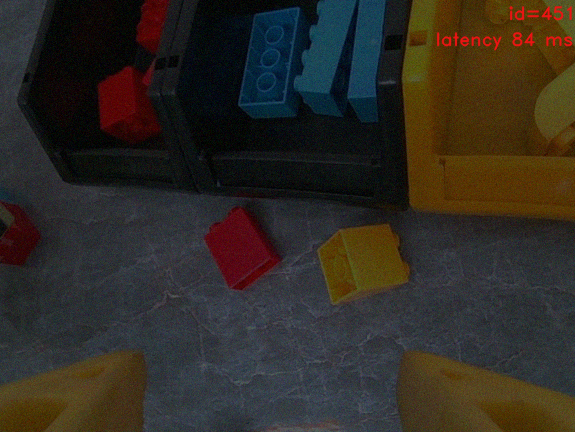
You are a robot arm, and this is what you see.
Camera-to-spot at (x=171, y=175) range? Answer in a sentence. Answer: The distance between the lens and the spot at (x=171, y=175) is 0.259 meters.
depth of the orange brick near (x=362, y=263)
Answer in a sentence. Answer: In camera coordinates, the orange brick near (x=362, y=263) has a depth of 0.211 meters.
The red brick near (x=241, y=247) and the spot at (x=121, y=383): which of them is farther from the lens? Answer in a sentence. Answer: Of the red brick near (x=241, y=247) and the spot at (x=121, y=383), the more remote from the camera is the red brick near (x=241, y=247).
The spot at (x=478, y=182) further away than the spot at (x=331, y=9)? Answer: No.
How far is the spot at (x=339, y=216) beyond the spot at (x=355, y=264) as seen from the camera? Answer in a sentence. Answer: The difference in camera distance, the spot at (x=339, y=216) minus the spot at (x=355, y=264), is 0.041 meters.
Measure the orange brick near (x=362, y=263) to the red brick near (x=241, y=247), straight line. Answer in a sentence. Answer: The red brick near (x=241, y=247) lies at a distance from the orange brick near (x=362, y=263) of about 0.076 meters.
